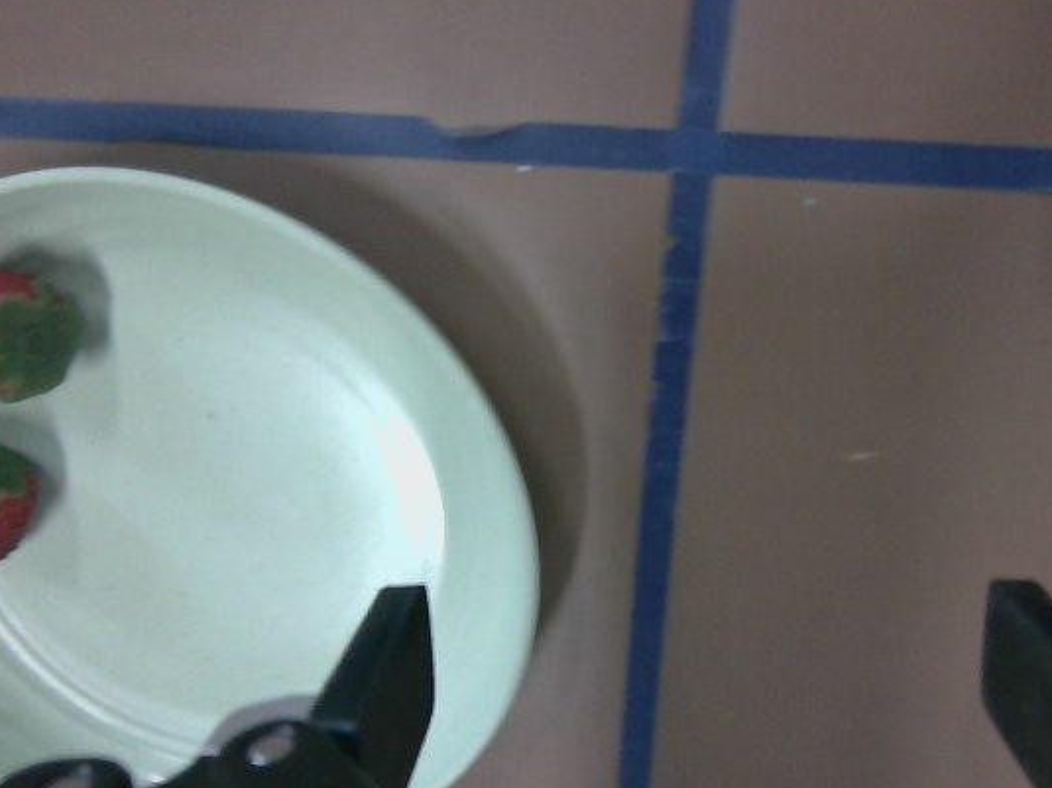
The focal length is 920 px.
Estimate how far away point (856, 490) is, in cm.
23.4
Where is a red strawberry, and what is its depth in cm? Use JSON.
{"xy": [14, 470], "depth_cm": 23.7}
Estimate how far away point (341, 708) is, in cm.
11.0
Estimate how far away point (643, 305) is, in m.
0.223
